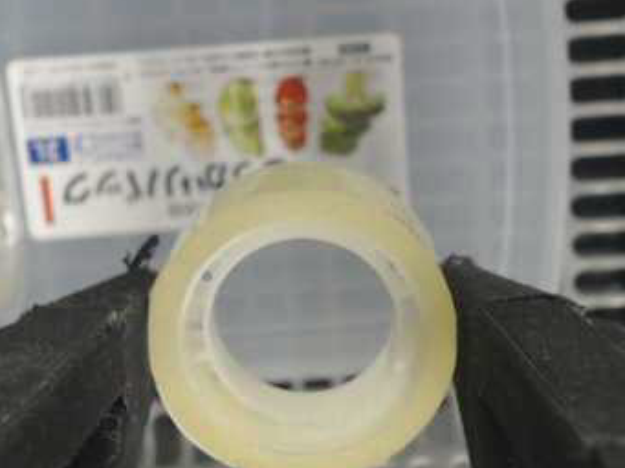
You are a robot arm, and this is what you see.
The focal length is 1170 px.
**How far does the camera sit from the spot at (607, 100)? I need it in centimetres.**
42

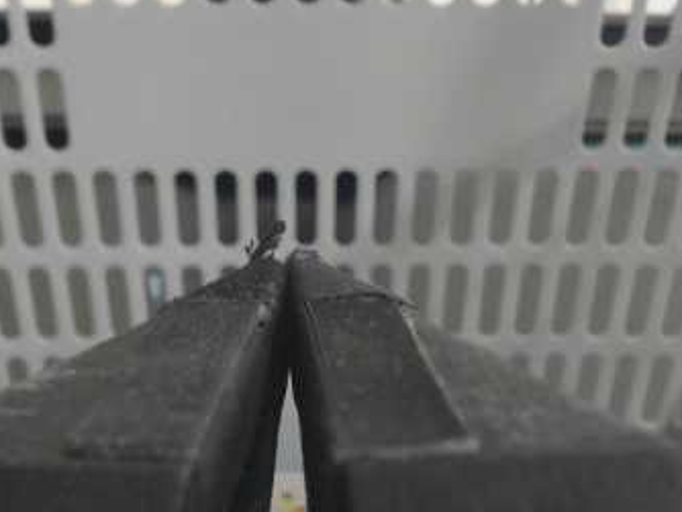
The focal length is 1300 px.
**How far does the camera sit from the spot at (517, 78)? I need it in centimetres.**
42

